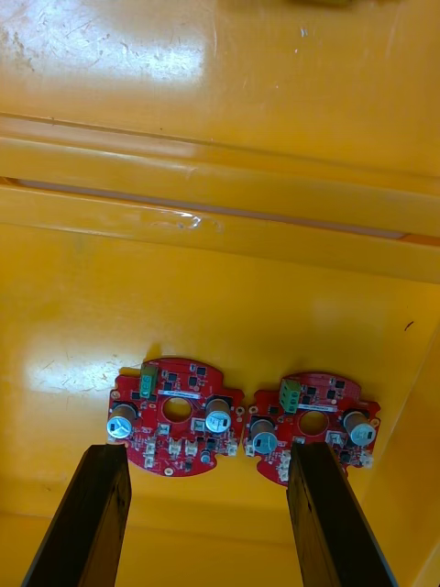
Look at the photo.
> ok so the spot at 414,149 and the spot at 169,375, which one is further away from the camera in this shot
Use a full sentence.
Between the spot at 414,149 and the spot at 169,375, the more distant from the lens is the spot at 169,375.
> ok so the spot at 93,57 and the spot at 67,379, which one is further away from the camera in this shot
Use a full sentence.
Between the spot at 93,57 and the spot at 67,379, the more distant from the lens is the spot at 67,379.
> ok so the spot at 83,82 and the spot at 223,194, which one is further away from the camera in this shot
Use a full sentence.
Between the spot at 83,82 and the spot at 223,194, the more distant from the lens is the spot at 83,82.
